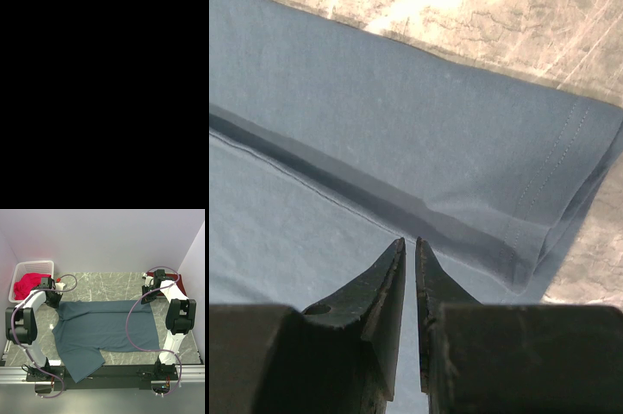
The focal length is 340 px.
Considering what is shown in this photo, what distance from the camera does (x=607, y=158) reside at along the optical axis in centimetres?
16.6

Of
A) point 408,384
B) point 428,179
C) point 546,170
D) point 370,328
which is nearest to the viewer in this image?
point 370,328

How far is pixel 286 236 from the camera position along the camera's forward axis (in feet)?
0.862

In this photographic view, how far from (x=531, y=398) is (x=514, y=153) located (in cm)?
16.4

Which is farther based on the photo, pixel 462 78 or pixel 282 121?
pixel 282 121

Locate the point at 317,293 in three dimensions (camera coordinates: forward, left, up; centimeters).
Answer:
(28.1, 8.1, -7.1)

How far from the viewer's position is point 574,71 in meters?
0.155

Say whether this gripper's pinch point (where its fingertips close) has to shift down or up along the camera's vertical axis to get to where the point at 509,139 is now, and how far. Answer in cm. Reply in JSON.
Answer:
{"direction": "up", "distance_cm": 5.3}

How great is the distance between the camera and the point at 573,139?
0.168m

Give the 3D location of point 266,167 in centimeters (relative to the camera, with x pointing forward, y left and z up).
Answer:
(24.0, 10.5, 2.8)

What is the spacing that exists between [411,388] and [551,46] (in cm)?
28.6

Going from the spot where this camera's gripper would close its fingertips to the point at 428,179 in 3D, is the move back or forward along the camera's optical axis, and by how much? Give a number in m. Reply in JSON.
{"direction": "forward", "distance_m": 0.054}

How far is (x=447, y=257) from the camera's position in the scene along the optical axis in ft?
0.733

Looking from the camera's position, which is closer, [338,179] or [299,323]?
[299,323]

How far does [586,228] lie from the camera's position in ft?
0.612

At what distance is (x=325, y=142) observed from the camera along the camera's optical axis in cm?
21.4

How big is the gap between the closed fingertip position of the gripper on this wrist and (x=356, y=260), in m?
0.112

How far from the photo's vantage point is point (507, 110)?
0.172 meters

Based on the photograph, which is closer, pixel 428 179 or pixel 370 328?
pixel 370 328

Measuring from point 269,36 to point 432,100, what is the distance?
10.3 cm

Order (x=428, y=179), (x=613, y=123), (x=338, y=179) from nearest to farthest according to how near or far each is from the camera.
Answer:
1. (x=613, y=123)
2. (x=428, y=179)
3. (x=338, y=179)

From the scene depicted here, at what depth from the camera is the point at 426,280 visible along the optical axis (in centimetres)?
9.7

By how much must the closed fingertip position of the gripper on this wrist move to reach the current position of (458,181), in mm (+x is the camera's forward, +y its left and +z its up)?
(48, -28, 33)

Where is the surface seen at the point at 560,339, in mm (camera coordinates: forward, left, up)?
(32, -14, -12)

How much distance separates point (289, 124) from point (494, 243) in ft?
0.492

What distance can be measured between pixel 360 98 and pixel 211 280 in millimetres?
246

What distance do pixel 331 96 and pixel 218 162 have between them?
115mm
